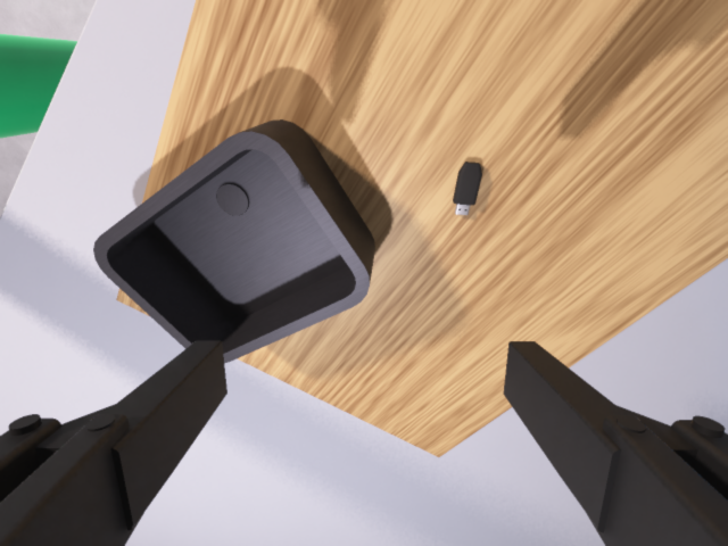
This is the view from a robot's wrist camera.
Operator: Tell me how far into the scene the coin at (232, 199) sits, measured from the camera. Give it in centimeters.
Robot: Maybe 21.5 centimeters.
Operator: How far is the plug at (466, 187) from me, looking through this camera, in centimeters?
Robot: Approximately 19.5 centimeters.
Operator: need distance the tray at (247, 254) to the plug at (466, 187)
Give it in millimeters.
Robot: 152 millimeters or so.
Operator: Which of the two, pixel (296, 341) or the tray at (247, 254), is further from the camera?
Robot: Pixel (296, 341), it's more distant.
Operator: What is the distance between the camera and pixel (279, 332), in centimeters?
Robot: 21.5 centimeters from the camera.
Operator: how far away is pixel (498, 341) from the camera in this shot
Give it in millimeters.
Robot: I'd say 258 millimeters.
